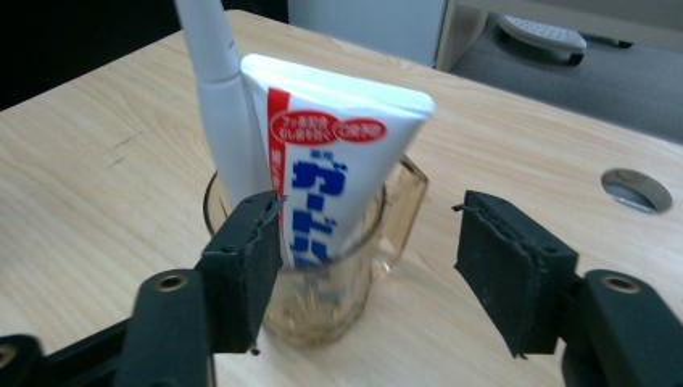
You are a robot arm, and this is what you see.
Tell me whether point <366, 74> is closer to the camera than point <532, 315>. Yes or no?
No
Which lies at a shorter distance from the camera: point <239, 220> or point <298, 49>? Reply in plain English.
Point <239, 220>, by the look of it.
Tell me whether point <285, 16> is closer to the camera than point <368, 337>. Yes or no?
No
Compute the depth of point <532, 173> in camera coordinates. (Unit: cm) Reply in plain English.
Somewhere near 29 cm.
